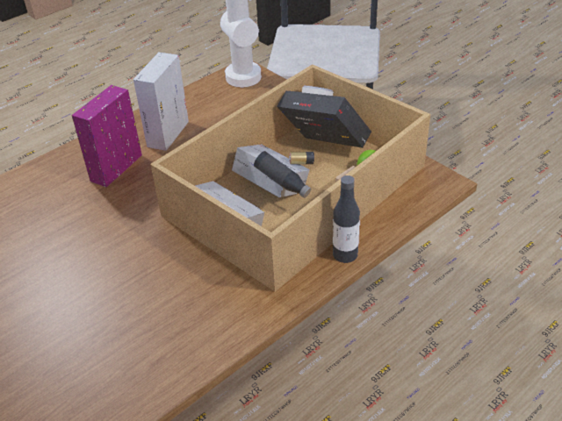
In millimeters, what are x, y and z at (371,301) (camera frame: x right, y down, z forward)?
(317, 321, 2523)

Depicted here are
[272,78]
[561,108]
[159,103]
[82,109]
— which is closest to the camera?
[82,109]

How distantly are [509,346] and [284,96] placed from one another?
1.136m

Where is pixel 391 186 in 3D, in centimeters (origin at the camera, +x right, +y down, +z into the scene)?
(28.5, -6.2, 184.9)

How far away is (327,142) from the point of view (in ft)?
6.703

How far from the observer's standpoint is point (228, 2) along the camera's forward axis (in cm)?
212.0

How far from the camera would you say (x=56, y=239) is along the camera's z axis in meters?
1.789

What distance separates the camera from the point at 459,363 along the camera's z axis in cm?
231.2

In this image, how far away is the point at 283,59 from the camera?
9.486ft

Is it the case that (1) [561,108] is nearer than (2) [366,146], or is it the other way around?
(2) [366,146]

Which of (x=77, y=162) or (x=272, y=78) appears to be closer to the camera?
(x=77, y=162)

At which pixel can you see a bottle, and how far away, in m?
(346, 223), 1.605 m

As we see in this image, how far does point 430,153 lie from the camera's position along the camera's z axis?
3142mm

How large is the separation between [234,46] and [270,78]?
0.557ft

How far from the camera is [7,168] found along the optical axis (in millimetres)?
3176

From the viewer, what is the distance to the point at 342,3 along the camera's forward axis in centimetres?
424.7

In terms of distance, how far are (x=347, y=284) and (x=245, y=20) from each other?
922 mm

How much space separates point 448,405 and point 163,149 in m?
1.160
